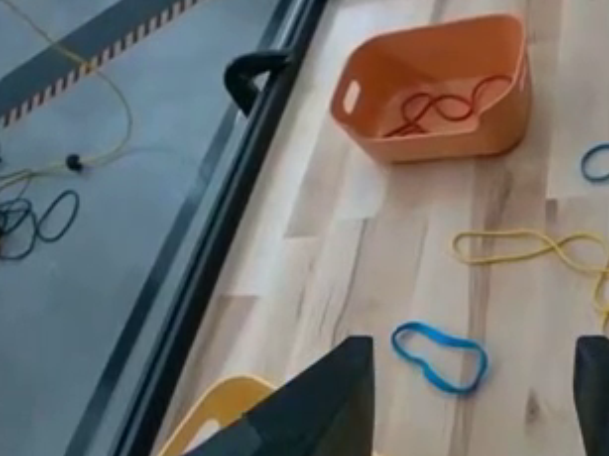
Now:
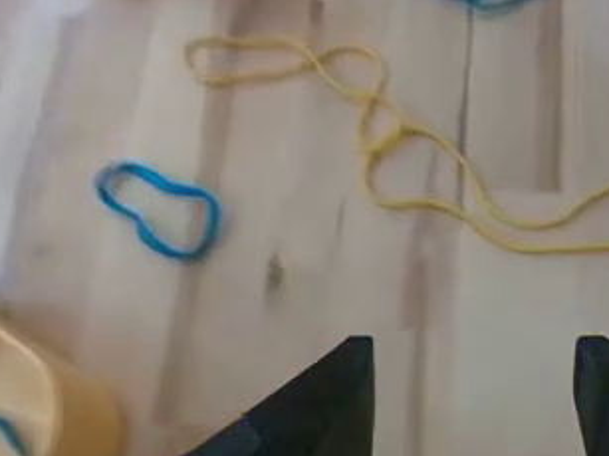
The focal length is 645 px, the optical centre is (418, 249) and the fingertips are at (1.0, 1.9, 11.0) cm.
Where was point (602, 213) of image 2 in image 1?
out of view
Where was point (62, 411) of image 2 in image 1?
out of view
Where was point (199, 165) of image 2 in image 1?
[469, 324]
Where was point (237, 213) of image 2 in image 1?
[500, 360]
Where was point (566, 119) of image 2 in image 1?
out of view
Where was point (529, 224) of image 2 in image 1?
out of view
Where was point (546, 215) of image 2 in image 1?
out of view
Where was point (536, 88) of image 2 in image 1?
out of view
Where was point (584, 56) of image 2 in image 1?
out of view
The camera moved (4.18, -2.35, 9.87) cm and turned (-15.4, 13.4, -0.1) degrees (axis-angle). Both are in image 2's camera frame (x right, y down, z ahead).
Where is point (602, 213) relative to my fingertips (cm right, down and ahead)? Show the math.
Same point in image 1: out of view, so can't triangulate
Depth ≈ 27.8 cm
Right of the camera = (x - centre x) * depth / focal length = (602 - 418) * 27.8 / 645 = 7.9 cm
Down from the camera = (y - centre y) * depth / focal length = (213 - 249) * 27.8 / 645 = -1.6 cm
Offset = (right, down, depth) - fingertips = (7.9, -1.6, 27.8) - (1.0, 1.9, 11.0) = (6.9, -3.5, 16.8) cm
Would closing now pinch that exact spot? no
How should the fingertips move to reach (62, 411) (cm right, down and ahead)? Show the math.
Same point in image 1: out of view, so can't triangulate
Depth ≈ 23.3 cm
Right of the camera = (x - centre x) * depth / focal length = (62 - 418) * 23.3 / 645 = -12.9 cm
Down from the camera = (y - centre y) * depth / focal length = (411 - 249) * 23.3 / 645 = 5.9 cm
Offset = (right, down, depth) - fingertips = (-12.9, 5.9, 23.3) - (1.0, 1.9, 11.0) = (-13.9, 4.0, 12.3) cm
Would closing now pinch that exact spot? no
